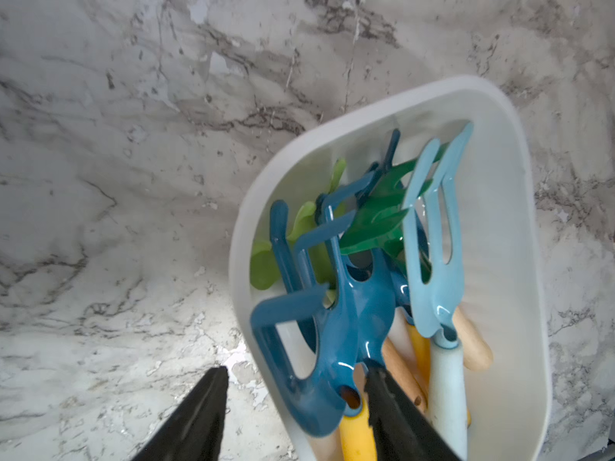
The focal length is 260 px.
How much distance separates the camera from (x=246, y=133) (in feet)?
0.46

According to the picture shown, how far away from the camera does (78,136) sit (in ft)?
0.36

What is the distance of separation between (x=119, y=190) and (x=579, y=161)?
0.44m

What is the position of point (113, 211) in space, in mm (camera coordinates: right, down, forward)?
(-91, -9, 117)

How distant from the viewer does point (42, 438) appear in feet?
0.37

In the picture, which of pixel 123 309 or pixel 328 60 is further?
pixel 328 60

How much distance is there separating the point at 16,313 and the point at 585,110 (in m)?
0.50

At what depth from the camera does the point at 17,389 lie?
10.7cm

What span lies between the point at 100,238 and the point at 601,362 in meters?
0.62

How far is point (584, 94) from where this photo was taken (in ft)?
0.97

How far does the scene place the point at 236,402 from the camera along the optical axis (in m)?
0.15

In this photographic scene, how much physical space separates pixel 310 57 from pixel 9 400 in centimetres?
21.7

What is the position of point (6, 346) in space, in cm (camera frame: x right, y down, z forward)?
(-13.0, 4.7, 10.4)

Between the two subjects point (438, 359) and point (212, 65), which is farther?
point (438, 359)

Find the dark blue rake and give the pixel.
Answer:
[351, 319]

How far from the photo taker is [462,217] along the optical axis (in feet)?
0.58

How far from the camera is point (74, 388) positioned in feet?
0.38
